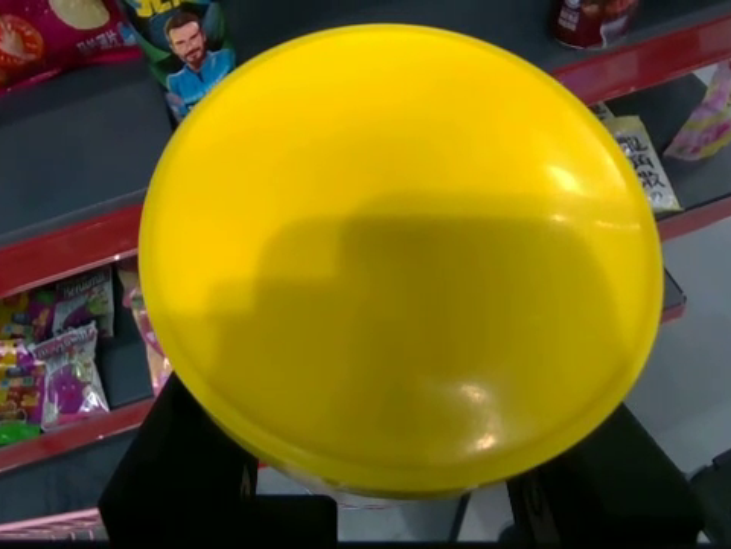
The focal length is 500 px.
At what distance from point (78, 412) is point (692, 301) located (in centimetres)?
126.4

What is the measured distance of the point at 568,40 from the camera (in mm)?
411

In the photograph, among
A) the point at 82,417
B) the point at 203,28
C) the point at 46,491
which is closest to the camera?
the point at 203,28

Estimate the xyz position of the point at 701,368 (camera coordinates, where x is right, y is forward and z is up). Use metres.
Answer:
(0.734, 1.113, -0.205)

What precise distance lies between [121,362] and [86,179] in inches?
17.65

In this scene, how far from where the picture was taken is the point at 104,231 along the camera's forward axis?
362 mm

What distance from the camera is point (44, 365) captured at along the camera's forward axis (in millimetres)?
721

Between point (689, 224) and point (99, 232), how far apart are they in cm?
88.0

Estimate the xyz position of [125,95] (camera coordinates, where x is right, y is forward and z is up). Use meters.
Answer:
(-0.211, 0.425, 0.158)

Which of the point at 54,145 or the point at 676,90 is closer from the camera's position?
the point at 54,145

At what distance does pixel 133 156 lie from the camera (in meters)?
0.385

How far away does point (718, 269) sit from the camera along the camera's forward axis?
119.2 cm

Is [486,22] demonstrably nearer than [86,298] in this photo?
Yes

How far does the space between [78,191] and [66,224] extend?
32mm

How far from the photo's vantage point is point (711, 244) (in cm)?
121.1

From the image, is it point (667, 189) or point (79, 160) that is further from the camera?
point (667, 189)

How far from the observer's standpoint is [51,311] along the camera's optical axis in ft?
2.558

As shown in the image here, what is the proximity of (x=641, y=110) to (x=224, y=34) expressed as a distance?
31.35 inches

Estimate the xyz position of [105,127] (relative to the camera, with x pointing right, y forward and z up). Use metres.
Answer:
(-0.219, 0.407, 0.125)

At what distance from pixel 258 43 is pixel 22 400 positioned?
636mm

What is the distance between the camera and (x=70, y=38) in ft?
1.378

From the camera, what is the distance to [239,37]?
445mm

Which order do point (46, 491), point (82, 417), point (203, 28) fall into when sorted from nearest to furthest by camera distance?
1. point (203, 28)
2. point (82, 417)
3. point (46, 491)
